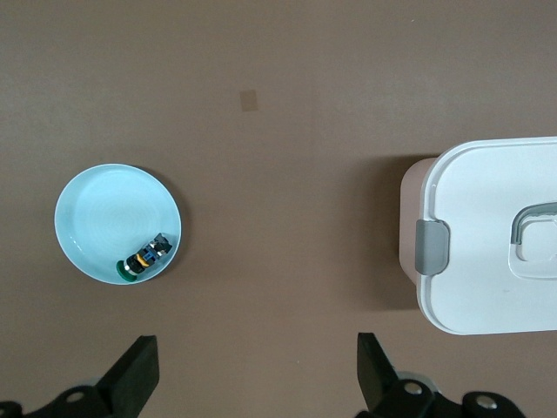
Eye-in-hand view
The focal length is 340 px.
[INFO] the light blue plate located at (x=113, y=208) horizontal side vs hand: left
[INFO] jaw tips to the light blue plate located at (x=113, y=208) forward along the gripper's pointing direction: 14 inches
